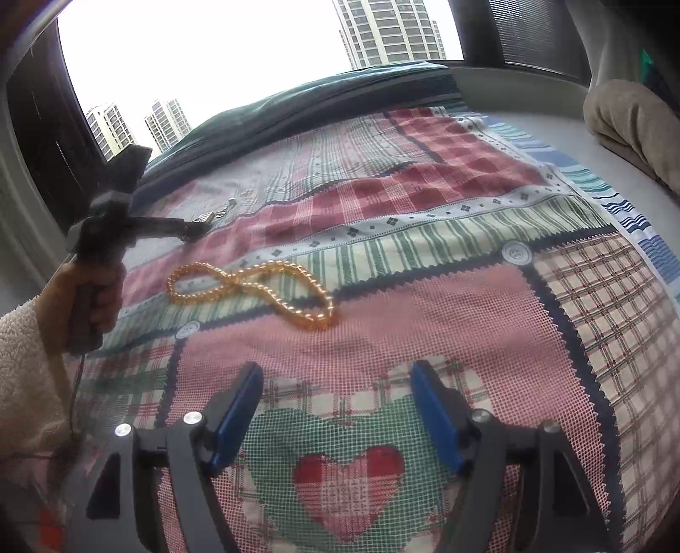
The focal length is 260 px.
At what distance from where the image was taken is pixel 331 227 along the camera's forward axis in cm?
21.8

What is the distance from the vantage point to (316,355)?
5.46 inches

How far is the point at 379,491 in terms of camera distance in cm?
8.0

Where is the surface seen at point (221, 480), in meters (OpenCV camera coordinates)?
(-0.059, 0.096, 0.100)

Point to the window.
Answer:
(254, 55)

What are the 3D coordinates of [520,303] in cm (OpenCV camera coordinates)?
(10.6, 0.5, 12.3)

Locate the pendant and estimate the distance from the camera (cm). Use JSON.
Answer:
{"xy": [208, 218], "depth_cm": 32.0}

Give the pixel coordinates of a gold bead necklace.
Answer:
(251,289)

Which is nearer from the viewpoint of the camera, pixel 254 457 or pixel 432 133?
pixel 254 457

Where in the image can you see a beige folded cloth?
(633, 123)

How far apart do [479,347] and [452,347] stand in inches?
0.55

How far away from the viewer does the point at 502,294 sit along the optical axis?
13.1 cm

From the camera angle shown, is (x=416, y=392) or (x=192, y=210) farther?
(x=192, y=210)

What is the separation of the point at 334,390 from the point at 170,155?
727 mm

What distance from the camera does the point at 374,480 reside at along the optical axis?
0.085m

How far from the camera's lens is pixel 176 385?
14.8 cm

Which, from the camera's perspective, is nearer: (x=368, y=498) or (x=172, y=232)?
(x=368, y=498)

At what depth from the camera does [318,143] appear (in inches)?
17.98

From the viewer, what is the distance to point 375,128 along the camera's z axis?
1.381 feet

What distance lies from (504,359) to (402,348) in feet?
0.176
